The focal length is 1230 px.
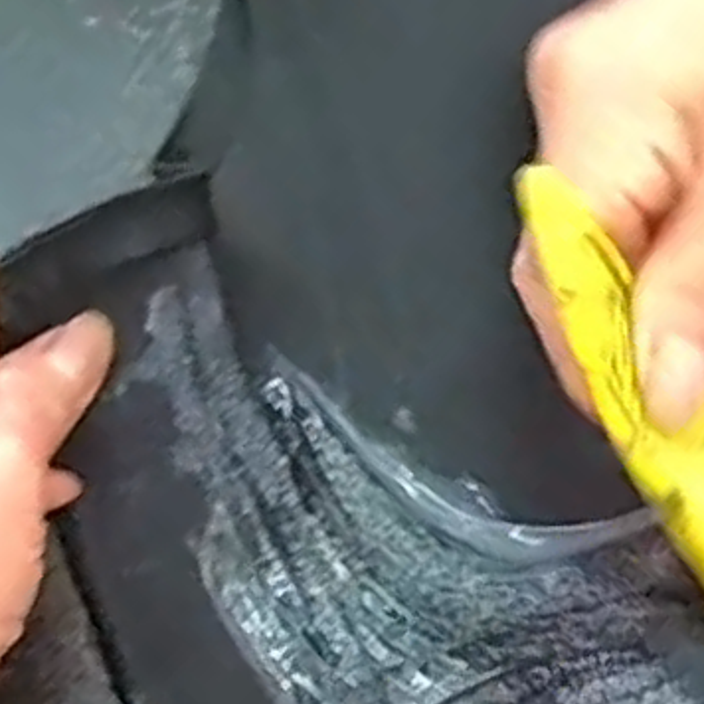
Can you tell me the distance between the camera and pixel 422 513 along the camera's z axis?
27.6 centimetres

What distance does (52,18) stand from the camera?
32.3cm

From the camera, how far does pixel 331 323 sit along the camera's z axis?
11.32 inches

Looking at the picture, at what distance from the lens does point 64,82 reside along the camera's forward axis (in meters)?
0.317

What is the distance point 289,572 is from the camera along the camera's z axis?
26.8 cm

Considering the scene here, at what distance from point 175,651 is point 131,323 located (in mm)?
71

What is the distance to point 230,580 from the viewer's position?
266 mm

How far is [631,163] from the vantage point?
219 millimetres

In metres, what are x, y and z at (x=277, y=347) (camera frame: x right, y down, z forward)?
(-0.018, -0.001, 0.296)

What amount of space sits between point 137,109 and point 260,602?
13.1cm

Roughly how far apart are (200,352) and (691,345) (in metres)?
0.103

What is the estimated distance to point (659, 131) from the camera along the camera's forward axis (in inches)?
8.57

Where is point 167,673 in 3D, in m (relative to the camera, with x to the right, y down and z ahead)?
(-0.039, 0.068, 0.262)

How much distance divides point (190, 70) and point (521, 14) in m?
0.098

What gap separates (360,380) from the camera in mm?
284

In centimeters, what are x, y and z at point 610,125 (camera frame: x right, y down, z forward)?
(4.5, -4.0, 21.8)

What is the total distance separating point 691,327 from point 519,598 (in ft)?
0.254
